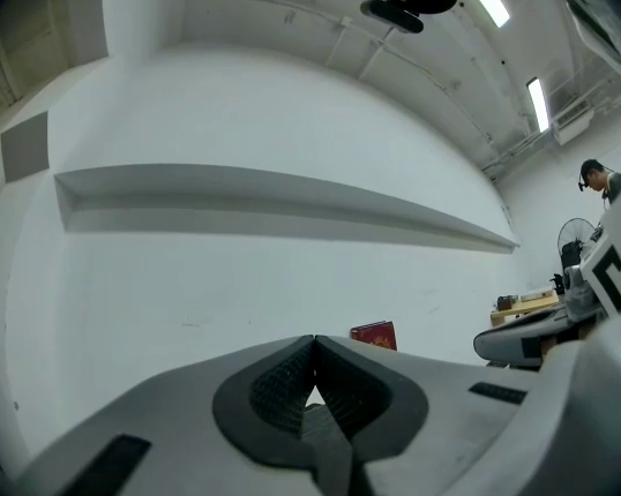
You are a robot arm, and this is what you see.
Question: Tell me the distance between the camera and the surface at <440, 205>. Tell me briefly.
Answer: 81.7 cm or so.

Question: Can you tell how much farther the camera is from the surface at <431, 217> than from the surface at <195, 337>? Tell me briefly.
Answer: Close to 43.7 cm.

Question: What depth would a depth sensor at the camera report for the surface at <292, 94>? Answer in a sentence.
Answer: It's about 68.7 cm away.

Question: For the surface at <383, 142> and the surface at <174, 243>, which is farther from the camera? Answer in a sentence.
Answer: I think the surface at <383, 142>.

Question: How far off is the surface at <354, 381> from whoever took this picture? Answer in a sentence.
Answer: I'd estimate 6.6 cm.

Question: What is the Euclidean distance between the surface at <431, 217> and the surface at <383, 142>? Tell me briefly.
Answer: Estimated: 48.2 cm.

